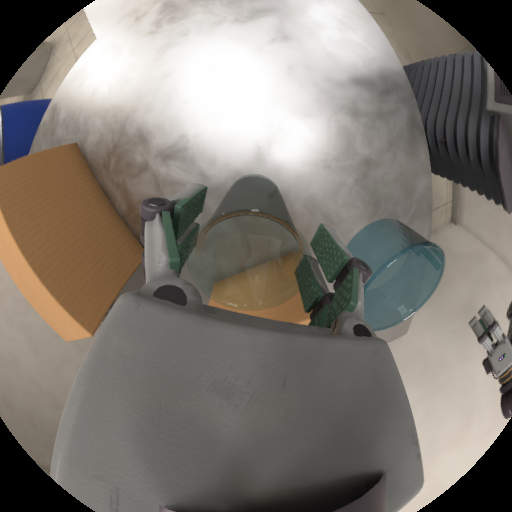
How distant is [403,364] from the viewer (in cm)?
68.4

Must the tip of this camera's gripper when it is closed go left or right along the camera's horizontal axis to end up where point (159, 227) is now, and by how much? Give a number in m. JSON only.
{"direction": "left", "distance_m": 0.036}

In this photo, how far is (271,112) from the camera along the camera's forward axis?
20.9cm

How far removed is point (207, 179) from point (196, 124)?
94 mm

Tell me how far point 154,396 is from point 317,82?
34.0cm

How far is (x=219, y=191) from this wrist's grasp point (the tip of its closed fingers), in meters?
0.188

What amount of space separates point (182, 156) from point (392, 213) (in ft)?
1.320

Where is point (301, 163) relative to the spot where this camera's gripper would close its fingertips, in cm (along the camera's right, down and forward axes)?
(7.1, -13.3, 12.4)

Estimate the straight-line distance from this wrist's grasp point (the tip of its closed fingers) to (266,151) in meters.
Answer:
0.187

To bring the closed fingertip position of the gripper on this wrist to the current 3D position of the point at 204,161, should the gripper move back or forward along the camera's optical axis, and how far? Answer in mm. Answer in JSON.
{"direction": "forward", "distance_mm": 123}

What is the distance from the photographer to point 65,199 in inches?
6.89

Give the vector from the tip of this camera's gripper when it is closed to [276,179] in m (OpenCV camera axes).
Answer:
(0.032, -0.109, 0.140)

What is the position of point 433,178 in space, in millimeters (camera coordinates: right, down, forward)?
(1503, -656, 912)

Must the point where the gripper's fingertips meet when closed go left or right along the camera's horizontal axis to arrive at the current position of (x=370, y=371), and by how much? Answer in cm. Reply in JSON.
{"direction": "right", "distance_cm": 2.9}

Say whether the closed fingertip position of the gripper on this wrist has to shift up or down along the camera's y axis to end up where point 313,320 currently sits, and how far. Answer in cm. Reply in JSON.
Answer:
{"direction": "down", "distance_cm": 5.2}

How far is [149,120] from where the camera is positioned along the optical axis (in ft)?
0.668

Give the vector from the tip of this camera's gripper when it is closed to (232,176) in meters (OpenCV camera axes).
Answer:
(-0.037, -0.114, 0.138)

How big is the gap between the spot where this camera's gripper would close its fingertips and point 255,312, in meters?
0.168

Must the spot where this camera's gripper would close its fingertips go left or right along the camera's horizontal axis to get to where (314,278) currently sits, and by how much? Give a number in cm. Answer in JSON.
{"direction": "right", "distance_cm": 4.1}

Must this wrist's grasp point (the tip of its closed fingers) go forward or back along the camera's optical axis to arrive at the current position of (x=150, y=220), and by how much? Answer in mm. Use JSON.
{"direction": "back", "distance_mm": 59}
